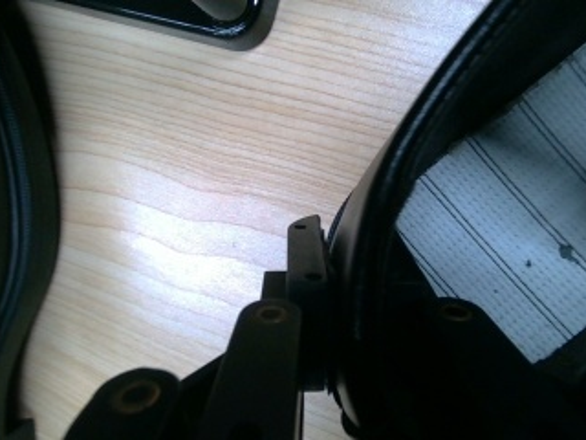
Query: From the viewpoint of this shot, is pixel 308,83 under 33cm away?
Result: Yes
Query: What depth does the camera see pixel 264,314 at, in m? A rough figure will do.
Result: About 0.07m
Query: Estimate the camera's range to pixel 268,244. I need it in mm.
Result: About 158mm
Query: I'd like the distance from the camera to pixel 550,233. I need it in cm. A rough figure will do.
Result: About 13cm
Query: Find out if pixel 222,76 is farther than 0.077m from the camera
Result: Yes
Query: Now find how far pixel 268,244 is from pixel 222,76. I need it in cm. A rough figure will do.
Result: About 7cm
